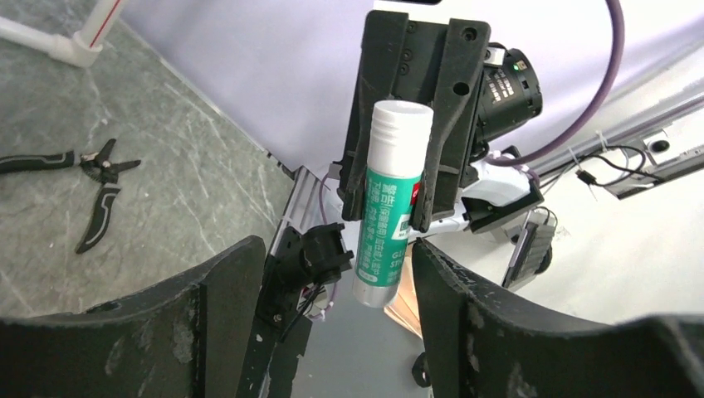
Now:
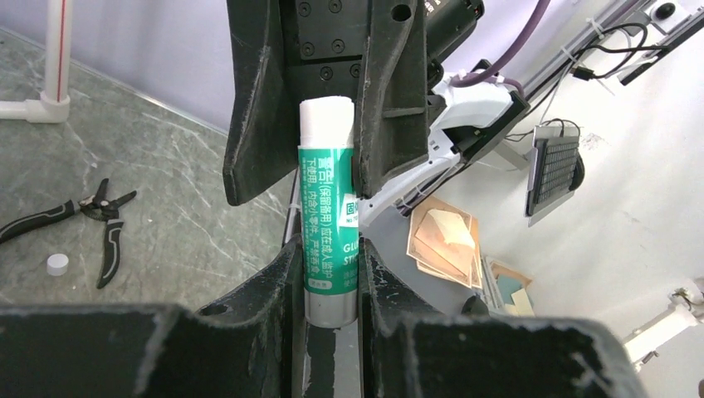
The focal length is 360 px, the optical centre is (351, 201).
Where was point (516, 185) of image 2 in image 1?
[485, 254]
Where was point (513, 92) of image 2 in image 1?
[531, 182]
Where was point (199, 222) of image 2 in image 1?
[194, 210]
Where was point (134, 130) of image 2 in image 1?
[152, 97]
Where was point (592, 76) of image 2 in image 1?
[593, 182]
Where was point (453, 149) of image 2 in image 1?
[465, 216]
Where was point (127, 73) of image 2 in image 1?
[159, 38]
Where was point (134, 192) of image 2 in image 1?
[138, 161]
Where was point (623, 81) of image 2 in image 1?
[619, 196]
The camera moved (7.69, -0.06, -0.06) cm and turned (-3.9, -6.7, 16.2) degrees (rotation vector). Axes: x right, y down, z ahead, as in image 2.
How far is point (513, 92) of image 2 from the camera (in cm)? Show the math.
Match in image 1: (531, 182)
Lens distortion: small
Without the rotation = (531, 182) rotated by (3.9, 6.7, -16.2) degrees = (572, 96)
Shift in x = 572 − 513 = 59 px
Pixels from centre = 572 − 351 = 221 px
Depth = (focal length × move right − pixels from centre × move ahead) / shift = (360 × 7.69 − 221 × (-0.06)) / 59 = (2768.4 − (-13.26)) / 59 = 2781.66 / 59 = 47.1 cm
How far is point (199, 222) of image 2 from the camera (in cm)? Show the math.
Match in image 1: (194, 210)
Lens distortion: small
Without the rotation = (194, 210) rotated by (3.9, 6.7, -16.2) degrees = (247, 222)
Shift in x = 247 − 199 = 48 px
Pixels from centre = 247 − 351 = -104 px
Depth = (focal length × move right − pixels from centre × move ahead) / shift = (360 × 7.69 − (-104) × (-0.06)) / 48 = (2768.4 − 6.24) / 48 = 2762.16 / 48 = 57.5 cm
